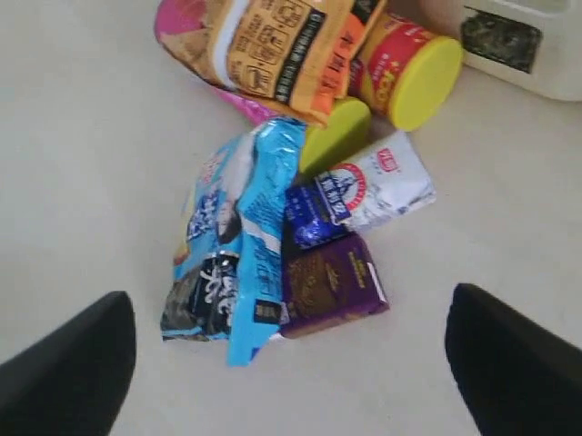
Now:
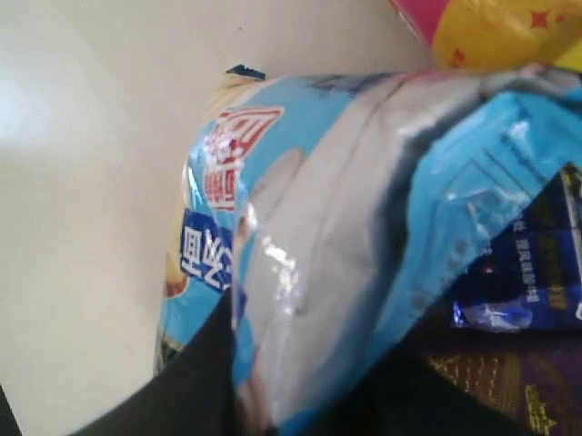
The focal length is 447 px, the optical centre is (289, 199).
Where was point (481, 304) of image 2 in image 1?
[301, 227]
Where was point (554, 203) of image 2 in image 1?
[316, 184]
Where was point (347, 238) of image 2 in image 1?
[240, 168]
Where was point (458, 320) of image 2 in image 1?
[297, 240]
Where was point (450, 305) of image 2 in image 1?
[293, 235]
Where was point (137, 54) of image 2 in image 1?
[137, 173]
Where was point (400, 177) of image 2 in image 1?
[252, 153]
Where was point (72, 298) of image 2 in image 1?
hidden
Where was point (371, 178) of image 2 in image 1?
[245, 154]
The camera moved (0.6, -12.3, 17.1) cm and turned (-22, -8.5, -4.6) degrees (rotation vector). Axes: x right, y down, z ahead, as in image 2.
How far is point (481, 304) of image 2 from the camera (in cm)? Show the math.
In image 1: (301, 227)
Lens distortion: small
With the camera's turn undone = (301, 227) rotated by (22, 8.5, 4.6) degrees = (376, 53)
Shift in y = 53 − 304 = -251 px
Pixels from centre = 53 − 199 = -146 px
Depth = (focal length × move down − pixels from centre × move ahead) / shift = (447 × (-12.3) − (-146) × 17.1) / (-251) = (-5498.1 − (-2496.6)) / (-251) = -3001.5 / (-251) = 12.0 cm
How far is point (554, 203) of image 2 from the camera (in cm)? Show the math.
In image 1: (316, 184)
Lens distortion: small
With the camera's turn undone = (316, 184) rotated by (22, 8.5, 4.6) degrees = (399, 4)
Shift in y = 4 − 203 = -199 px
Pixels from centre = 4 − 199 = -195 px
Depth = (focal length × move down − pixels from centre × move ahead) / shift = (447 × (-12.3) − (-195) × 17.1) / (-199) = (-5498.1 − (-3334.5)) / (-199) = -2163.6 / (-199) = 10.9 cm
